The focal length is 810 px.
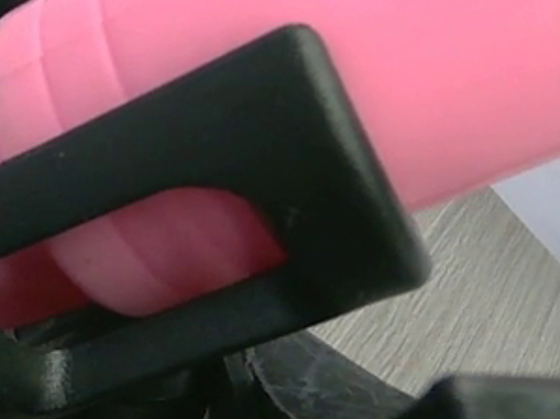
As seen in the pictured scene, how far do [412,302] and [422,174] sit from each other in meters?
0.417

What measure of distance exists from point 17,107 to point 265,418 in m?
0.037

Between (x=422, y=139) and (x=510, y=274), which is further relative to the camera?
(x=510, y=274)

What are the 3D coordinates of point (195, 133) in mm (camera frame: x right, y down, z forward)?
(-7, -6, 63)

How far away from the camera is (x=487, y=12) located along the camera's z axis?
0.064 metres

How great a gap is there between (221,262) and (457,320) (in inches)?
17.41

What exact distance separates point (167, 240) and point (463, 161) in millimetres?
25

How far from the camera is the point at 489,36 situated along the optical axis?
0.212 ft

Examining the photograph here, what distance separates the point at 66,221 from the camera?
0.066 metres

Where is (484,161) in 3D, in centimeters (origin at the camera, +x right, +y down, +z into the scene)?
(1.6, -0.4, 7.2)

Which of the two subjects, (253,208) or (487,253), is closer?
(253,208)

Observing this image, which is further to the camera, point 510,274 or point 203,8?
point 510,274

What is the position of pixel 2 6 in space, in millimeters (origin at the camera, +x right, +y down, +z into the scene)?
(-30, -22, 82)

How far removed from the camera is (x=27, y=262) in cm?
7.5

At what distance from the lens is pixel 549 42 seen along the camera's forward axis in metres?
0.065

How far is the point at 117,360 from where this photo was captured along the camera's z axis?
0.074m

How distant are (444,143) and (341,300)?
0.050ft

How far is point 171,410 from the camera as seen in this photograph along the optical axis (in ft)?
0.353

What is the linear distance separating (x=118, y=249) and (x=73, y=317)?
0.012 m

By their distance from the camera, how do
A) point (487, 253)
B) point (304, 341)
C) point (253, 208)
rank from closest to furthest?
point (253, 208)
point (304, 341)
point (487, 253)

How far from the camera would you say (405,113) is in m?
0.067

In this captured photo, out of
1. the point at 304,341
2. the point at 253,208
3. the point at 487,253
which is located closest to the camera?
the point at 253,208

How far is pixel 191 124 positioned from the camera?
0.207ft
